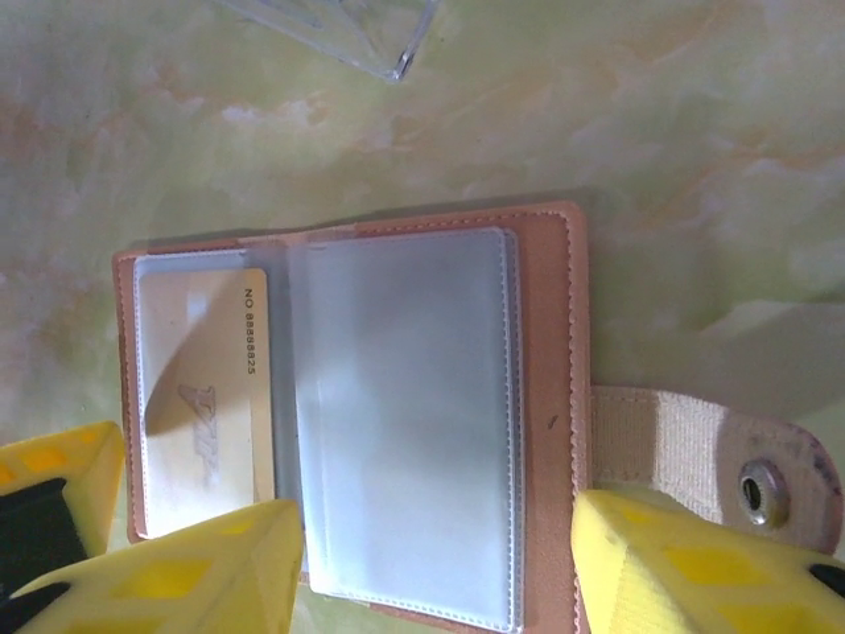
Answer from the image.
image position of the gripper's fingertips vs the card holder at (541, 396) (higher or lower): Lower
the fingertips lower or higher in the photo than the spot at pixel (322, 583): Higher
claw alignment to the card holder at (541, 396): 25 mm to the right, 6 mm up
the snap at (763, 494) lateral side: Right
